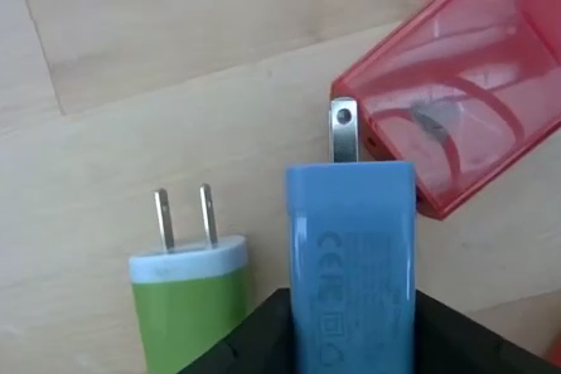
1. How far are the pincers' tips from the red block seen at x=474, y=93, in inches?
2.4 inches
